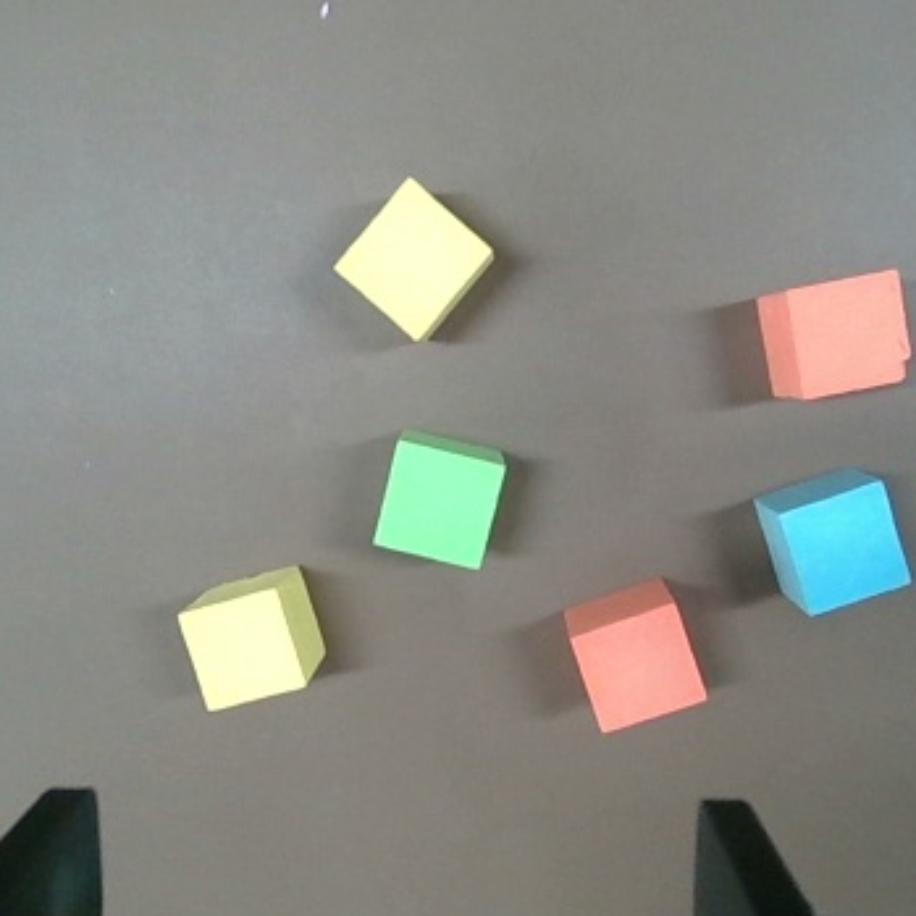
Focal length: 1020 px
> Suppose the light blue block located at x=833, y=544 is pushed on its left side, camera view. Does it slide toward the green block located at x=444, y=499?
No
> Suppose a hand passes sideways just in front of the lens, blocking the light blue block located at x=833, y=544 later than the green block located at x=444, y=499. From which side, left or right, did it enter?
Left
